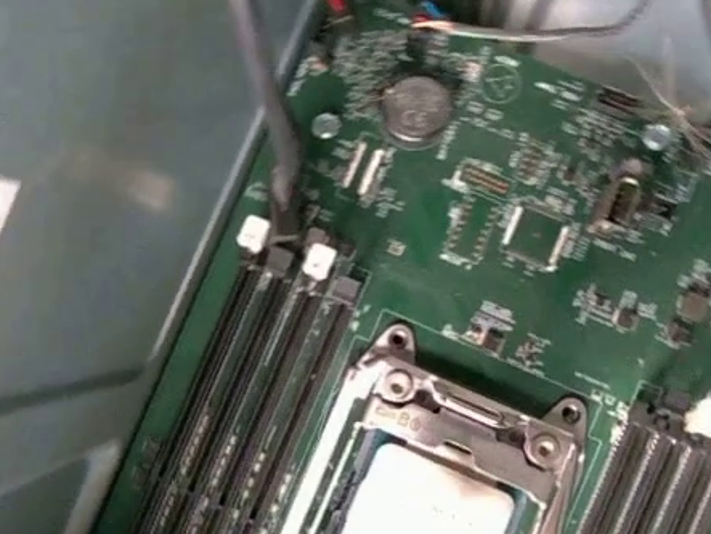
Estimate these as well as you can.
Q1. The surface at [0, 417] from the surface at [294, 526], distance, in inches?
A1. They're about 3.8 in apart.

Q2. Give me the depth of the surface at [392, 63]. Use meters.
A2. Maybe 0.198 m.

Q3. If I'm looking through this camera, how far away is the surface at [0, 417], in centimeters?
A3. About 11.9 cm.

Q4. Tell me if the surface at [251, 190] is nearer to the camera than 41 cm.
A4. yes

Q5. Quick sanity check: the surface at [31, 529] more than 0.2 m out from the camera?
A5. no

